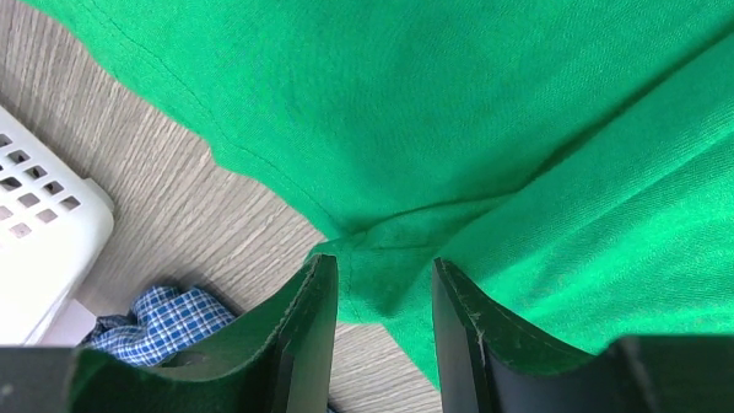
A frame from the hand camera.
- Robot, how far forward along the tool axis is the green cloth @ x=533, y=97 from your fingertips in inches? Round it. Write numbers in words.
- one inch
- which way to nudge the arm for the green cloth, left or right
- right
